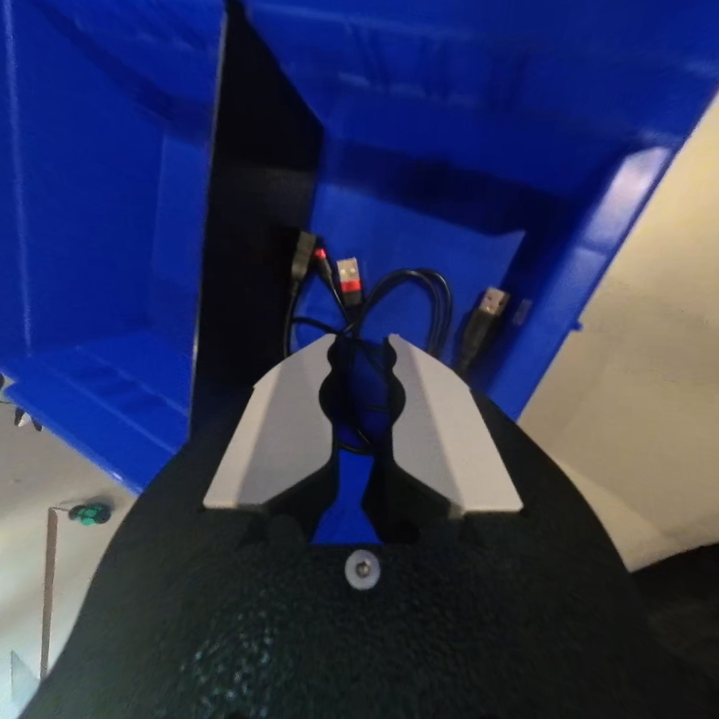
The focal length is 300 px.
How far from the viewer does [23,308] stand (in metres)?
0.193

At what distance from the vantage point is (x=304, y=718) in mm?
36

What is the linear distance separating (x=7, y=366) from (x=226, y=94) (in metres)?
0.217

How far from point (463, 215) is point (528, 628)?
16.9 centimetres

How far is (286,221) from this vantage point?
16.6cm

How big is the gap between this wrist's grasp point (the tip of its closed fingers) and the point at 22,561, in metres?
0.736

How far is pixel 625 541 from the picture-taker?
0.552 feet

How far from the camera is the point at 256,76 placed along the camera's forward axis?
119 millimetres

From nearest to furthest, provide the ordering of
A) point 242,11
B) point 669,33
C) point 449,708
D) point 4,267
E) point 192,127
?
point 449,708, point 669,33, point 242,11, point 4,267, point 192,127

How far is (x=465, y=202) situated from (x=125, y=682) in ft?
0.636

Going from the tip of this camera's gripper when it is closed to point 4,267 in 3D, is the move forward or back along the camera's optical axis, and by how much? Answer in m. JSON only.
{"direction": "forward", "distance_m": 0.035}

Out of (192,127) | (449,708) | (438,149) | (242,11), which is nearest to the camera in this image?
(449,708)

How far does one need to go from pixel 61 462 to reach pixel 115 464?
0.334 meters

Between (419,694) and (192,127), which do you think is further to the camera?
(192,127)

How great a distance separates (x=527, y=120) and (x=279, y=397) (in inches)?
5.09

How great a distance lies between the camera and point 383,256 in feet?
0.594

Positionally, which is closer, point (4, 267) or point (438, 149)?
point (438, 149)

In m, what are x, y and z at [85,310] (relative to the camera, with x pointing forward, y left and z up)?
(0.220, 0.200, 0.036)

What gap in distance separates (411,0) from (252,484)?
0.130 meters

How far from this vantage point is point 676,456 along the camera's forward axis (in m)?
0.152

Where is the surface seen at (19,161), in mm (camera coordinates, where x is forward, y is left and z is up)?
(165, 186, 108)

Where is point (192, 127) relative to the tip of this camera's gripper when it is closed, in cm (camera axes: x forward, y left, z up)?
(6.4, 11.6, 15.1)

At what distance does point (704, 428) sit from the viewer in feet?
0.476

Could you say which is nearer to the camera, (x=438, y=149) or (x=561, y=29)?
(x=561, y=29)

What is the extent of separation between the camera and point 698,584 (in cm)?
15.1

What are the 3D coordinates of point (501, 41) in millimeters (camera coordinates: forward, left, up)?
(83, -39, 87)

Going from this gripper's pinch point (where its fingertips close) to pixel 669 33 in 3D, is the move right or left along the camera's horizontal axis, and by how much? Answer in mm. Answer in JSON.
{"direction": "right", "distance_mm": 67}
